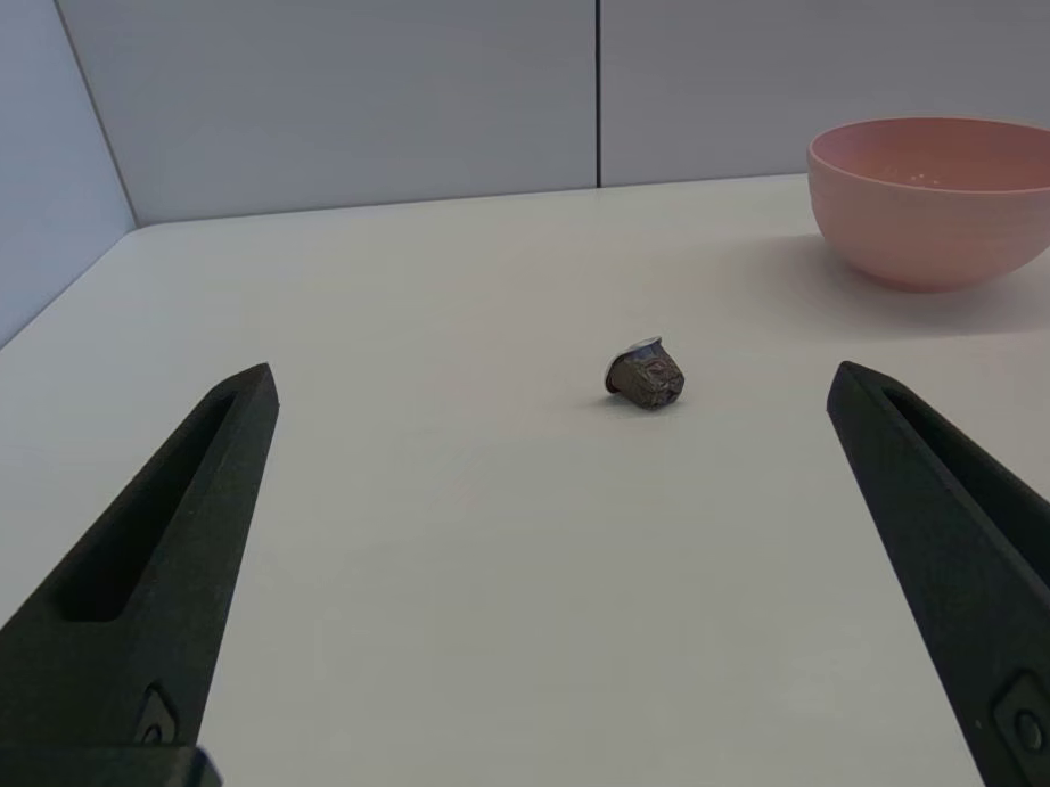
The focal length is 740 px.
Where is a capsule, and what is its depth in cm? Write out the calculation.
Pixel: (647, 375)
Edge pixels: (625, 351), (662, 408)
Apparent size = √((662 - 625)² + (408 - 351)²) = 68 px
True size ≈ 3.2 cm
Distance = focal length × true size / apparent size = 740 × 3.2 / 68 = 34.8 cm
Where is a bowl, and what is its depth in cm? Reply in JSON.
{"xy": [953, 199], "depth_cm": 36.0}
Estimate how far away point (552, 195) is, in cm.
61.9
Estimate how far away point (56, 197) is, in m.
0.521
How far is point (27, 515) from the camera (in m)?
0.323
